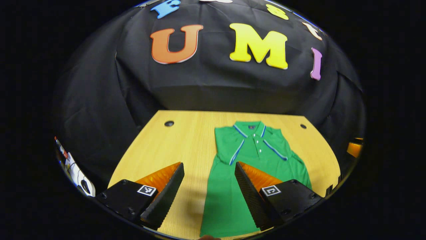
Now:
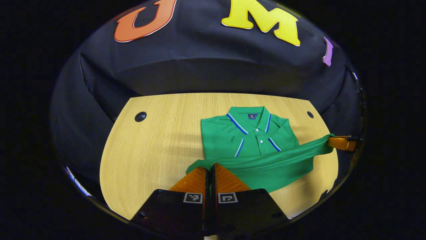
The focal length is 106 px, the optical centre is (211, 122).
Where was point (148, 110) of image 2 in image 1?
[174, 120]
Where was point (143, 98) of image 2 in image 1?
[170, 112]
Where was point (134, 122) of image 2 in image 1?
[163, 126]
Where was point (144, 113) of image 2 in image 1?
[171, 122]
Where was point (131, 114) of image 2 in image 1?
[159, 121]
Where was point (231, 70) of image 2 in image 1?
[236, 95]
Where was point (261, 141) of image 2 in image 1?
[257, 141]
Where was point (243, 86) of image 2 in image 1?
[246, 107]
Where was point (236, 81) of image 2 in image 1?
[240, 102]
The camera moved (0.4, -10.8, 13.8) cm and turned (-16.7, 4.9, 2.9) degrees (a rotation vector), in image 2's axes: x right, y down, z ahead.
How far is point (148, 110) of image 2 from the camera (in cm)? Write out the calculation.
In image 1: (174, 120)
Lens distortion: too large to triangulate
Estimated depth ≈ 38.2 cm
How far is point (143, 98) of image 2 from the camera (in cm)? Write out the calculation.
In image 1: (170, 112)
Lens distortion: too large to triangulate
Estimated depth ≈ 43.1 cm
